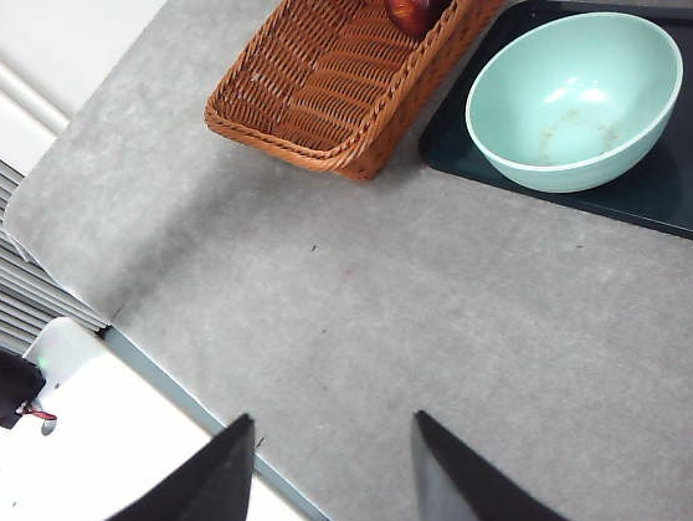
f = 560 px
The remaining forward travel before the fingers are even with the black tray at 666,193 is 23.0 cm.
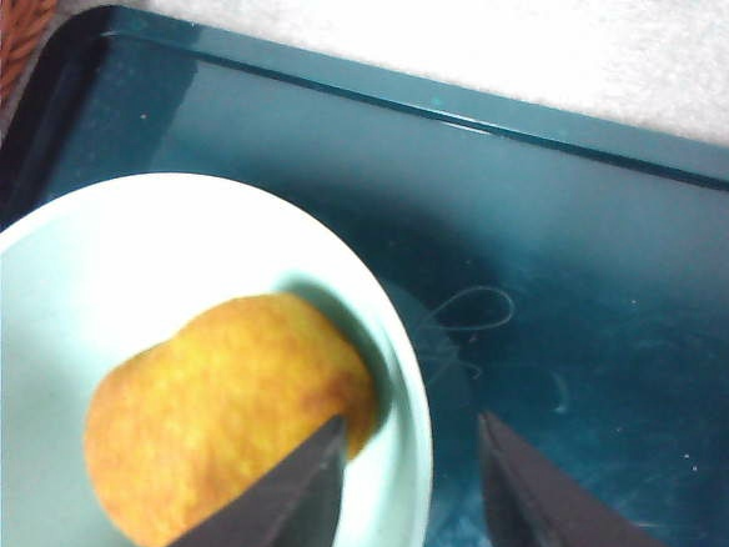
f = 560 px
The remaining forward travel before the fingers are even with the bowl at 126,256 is 2.8 cm.
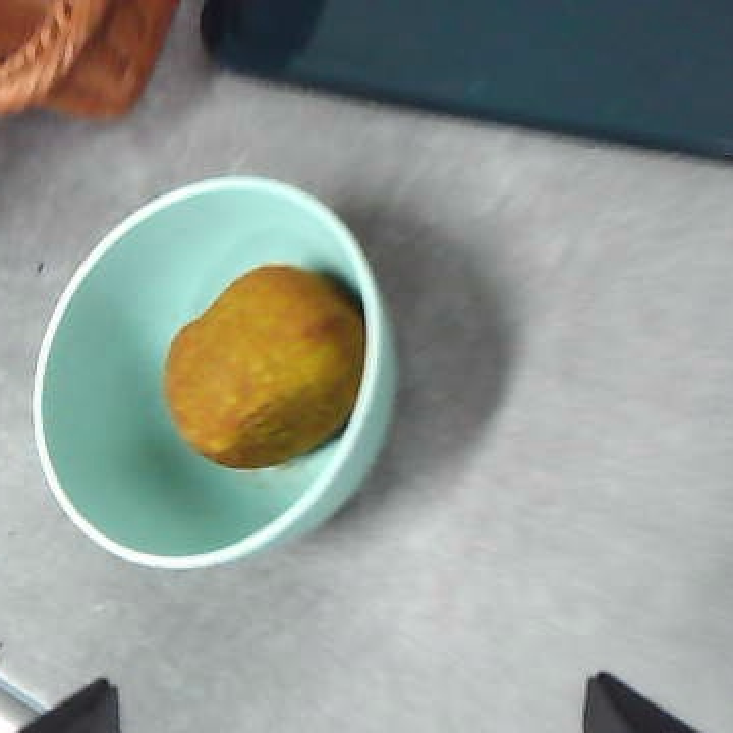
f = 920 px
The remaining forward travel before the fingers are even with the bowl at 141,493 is 17.6 cm.
